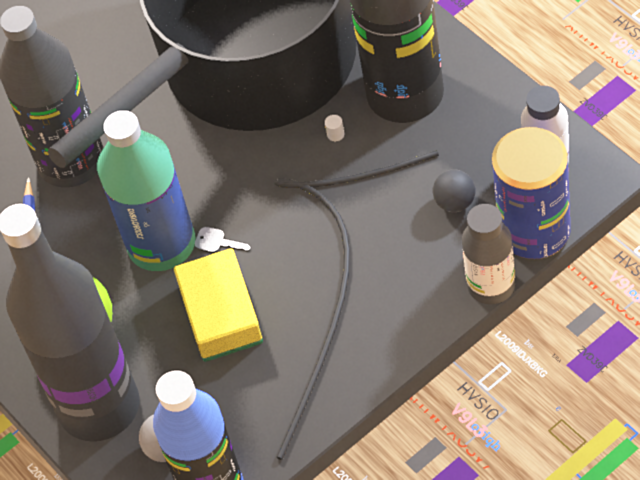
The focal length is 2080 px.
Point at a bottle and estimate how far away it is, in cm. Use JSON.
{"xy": [67, 333], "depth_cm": 170.7}
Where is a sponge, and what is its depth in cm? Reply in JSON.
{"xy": [218, 305], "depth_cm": 187.9}
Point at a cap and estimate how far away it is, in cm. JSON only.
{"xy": [334, 128], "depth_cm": 198.9}
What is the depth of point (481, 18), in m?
2.874
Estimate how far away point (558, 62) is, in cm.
281.7
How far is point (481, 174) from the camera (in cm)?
196.4
